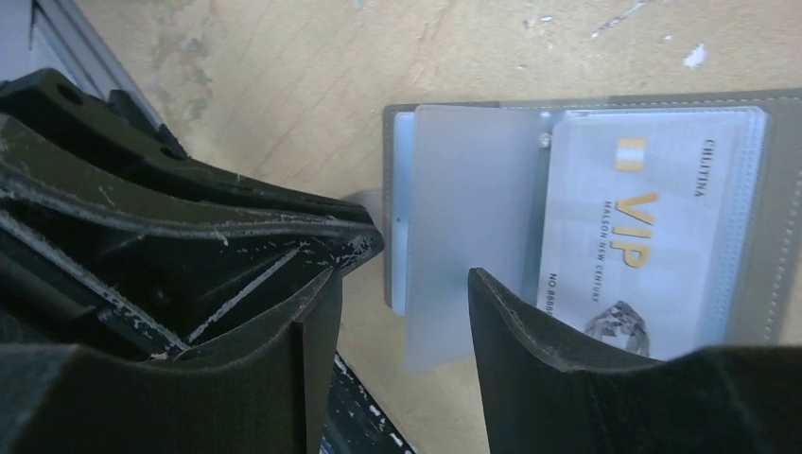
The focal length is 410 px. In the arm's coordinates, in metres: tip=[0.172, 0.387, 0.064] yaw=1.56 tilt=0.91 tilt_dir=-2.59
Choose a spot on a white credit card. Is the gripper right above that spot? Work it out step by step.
White credit card: pixel (641, 165)
Going straight down, the gripper lands at: (407, 274)
Error right in the picture ≈ 0.069 m
Error up in the picture ≈ 0.040 m
Picture right, in the arm's axes = (cos(yaw), sin(yaw)) = (cos(1.56), sin(1.56)) = (0.011, 1.000)
Picture up, in the arm's axes = (-sin(yaw), cos(yaw)) = (-1.000, 0.011)
Move = error right * picture right + error up * picture up = 0.069 * (0.011, 1.000) + 0.040 * (-1.000, 0.011) = (-0.039, 0.069) m
New position = tip + move = (0.172, 0.387) + (-0.039, 0.069) = (0.133, 0.456) m
Length of the move = sqrt((-0.039)^2 + 0.069^2) = 0.079 m
Lined up (within 0.02 m)? 0.079 >= 0.02, so no
